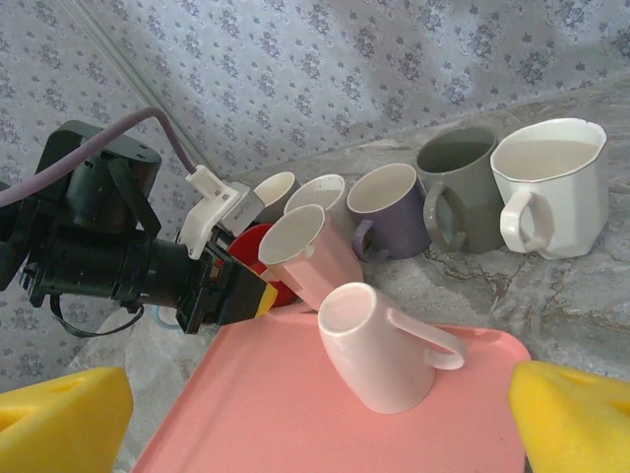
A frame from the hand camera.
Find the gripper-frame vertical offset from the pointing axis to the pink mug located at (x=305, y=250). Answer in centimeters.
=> down: 9.9 cm
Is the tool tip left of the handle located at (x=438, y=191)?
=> yep
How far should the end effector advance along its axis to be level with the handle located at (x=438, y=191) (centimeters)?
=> ~27.4 cm
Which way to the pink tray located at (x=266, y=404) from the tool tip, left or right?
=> left
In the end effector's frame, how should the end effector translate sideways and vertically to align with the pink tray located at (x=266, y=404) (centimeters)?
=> left: 5.4 cm / down: 26.4 cm
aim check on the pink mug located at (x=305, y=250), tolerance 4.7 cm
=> nope
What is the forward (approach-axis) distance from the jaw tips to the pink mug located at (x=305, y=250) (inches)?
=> ~10.3 in
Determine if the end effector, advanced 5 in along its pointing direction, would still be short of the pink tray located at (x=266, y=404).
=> yep
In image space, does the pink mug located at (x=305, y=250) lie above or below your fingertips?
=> above
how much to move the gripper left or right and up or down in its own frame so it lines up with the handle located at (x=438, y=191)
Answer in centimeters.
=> right: 11.5 cm / down: 4.3 cm
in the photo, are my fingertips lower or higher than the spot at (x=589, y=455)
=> higher
